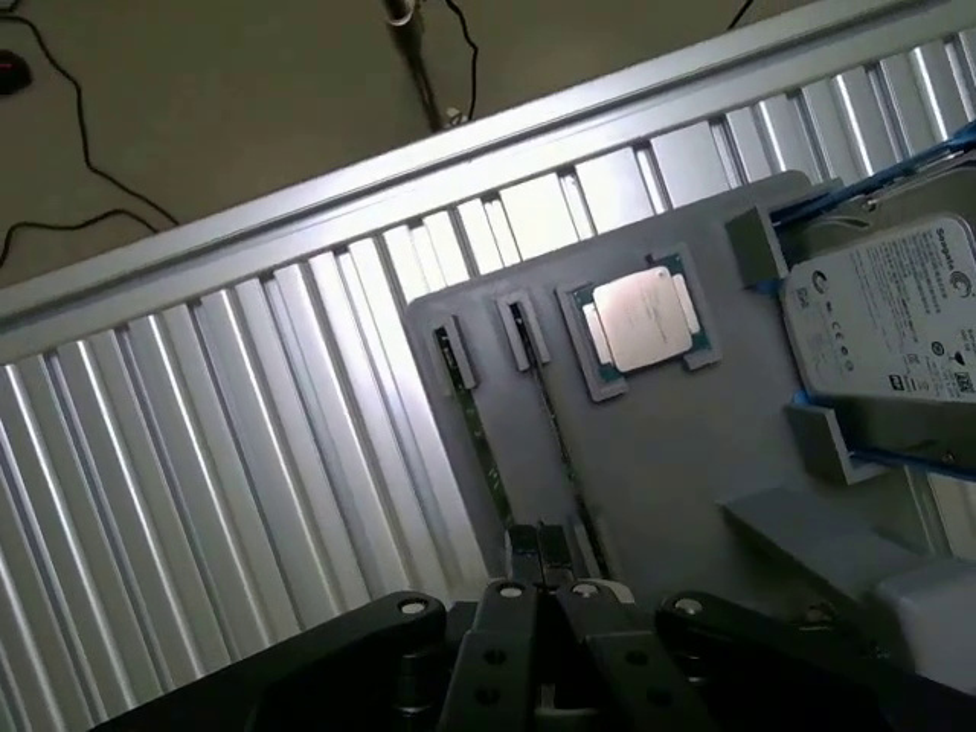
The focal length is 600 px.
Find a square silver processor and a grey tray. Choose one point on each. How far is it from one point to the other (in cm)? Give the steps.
Square silver processor: pixel (644, 319), depth ≈ 27.6 cm
Grey tray: pixel (671, 459), depth ≈ 29.1 cm
Difference in the image plane ≈ 6.9 cm
Depth difference = 29.1 - 27.6 = 1.5 cm
Distance = sqrt(difference in the image plane^2 + depth difference^2) = sqrt(6.9^2 + 1.5^2) = 7.1 cm
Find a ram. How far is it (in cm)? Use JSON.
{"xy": [552, 420], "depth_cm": 28.8}
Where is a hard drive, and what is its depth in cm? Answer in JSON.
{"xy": [892, 321], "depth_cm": 20.9}
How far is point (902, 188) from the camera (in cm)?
18.7
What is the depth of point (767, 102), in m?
0.29
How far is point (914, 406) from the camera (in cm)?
21.3
